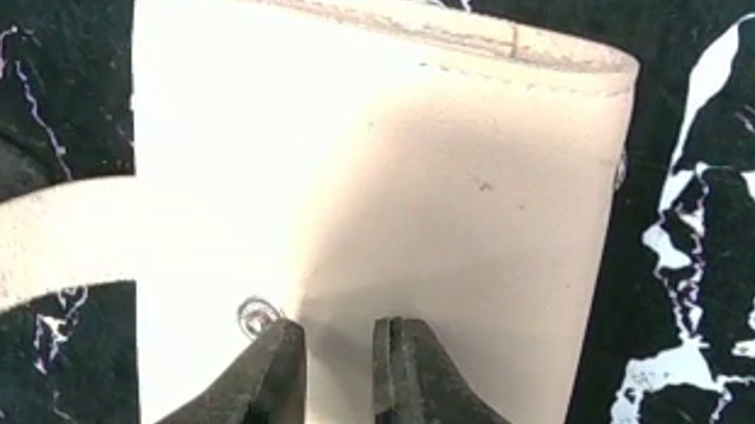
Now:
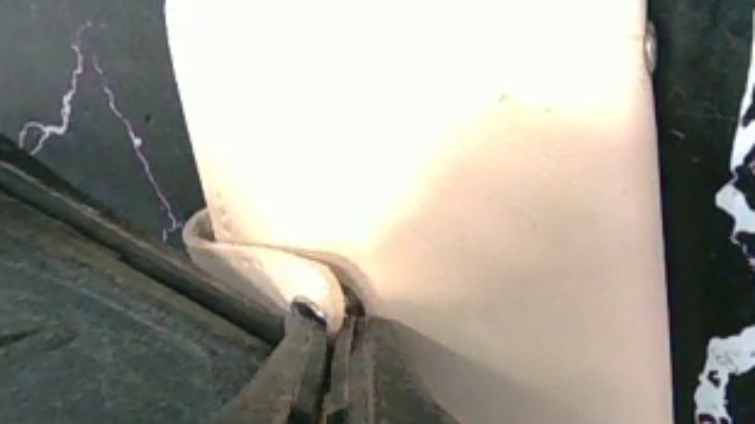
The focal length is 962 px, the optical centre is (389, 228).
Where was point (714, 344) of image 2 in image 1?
[632, 365]
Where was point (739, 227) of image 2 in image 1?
[662, 263]
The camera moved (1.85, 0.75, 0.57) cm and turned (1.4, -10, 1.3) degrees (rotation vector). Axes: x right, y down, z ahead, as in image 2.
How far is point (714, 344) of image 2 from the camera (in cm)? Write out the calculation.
Same point in image 1: (632, 365)
Lens distortion: small
Without the rotation = (632, 365) rotated by (-1.4, 10, -1.3) degrees = (826, 391)
Parallax in x = 826 - 714 = 112 px
Pixels from centre = 826 - 389 = 437 px
Depth = (focal length * move right - pixels from centre * move ahead) / parallax = (962 * 1.85 - 437 * 0.57) / 112 = (1779.7 - 249.09) / 112 = 1530.61 / 112 = 13.7 cm
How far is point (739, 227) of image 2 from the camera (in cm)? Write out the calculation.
Same point in image 1: (662, 263)
Lens distortion: small
Without the rotation = (662, 263) rotated by (-1.4, 10, -1.3) degrees = (856, 281)
Parallax in x = 856 - 739 = 117 px
Pixels from centre = 856 - 389 = 467 px
Depth = (focal length * move right - pixels from centre * move ahead) / parallax = (962 * 1.85 - 467 * 0.57) / 117 = (1779.7 - 266.19) / 117 = 1513.51 / 117 = 12.9 cm
